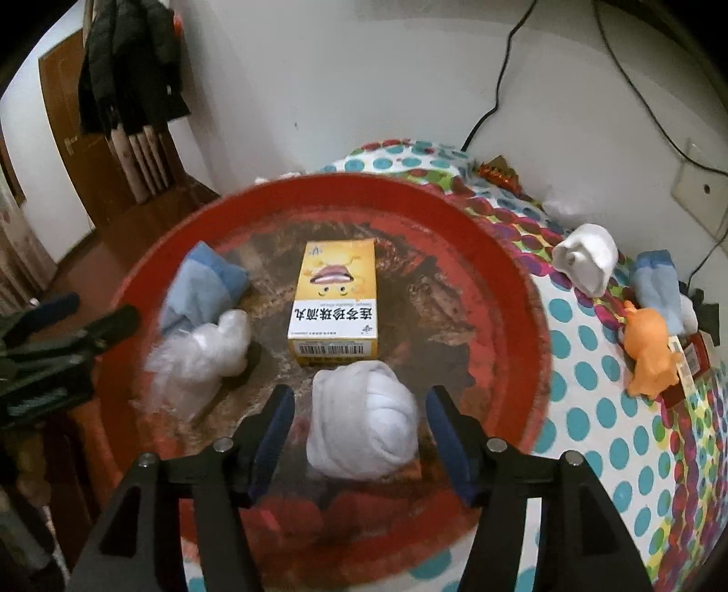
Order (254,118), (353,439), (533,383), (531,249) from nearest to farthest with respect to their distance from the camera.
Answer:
(353,439) → (533,383) → (531,249) → (254,118)

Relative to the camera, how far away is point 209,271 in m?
0.181

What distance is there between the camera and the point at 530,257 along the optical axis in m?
0.232

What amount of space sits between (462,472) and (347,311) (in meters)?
0.112

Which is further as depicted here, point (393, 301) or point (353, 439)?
point (393, 301)

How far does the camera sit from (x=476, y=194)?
301 millimetres

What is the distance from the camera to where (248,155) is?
864mm

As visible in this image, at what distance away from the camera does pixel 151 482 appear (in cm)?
5.0

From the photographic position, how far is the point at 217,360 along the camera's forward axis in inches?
5.72

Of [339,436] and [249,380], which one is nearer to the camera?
[339,436]

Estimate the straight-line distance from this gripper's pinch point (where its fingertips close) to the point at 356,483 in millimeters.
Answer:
55

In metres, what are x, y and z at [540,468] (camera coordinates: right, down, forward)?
(0.055, 0.047, 0.063)

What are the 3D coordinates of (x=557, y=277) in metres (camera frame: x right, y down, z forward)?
(0.187, -0.035, 0.215)

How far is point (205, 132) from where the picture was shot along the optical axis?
103.3 centimetres

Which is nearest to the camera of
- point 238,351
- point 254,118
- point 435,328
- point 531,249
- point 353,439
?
point 353,439

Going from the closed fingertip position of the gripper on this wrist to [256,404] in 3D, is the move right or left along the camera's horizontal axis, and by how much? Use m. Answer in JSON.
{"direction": "left", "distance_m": 0.065}

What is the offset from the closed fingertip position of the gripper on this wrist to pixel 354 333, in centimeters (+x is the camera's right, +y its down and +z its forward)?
(-0.3, -2.6, 2.4)

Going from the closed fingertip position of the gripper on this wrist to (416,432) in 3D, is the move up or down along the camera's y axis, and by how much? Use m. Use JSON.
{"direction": "down", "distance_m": 0.019}

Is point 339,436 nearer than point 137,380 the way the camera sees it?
Yes

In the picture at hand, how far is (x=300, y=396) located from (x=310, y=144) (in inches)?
24.99

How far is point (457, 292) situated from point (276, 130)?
0.735 meters

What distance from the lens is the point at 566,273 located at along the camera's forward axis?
0.211 meters

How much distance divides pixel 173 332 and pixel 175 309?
0.086 ft

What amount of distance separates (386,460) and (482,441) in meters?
0.046

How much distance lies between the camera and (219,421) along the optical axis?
0.153m

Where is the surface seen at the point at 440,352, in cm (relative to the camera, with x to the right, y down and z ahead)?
(5.3, 2.5, 17.8)

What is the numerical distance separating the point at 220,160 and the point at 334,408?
141.7 centimetres
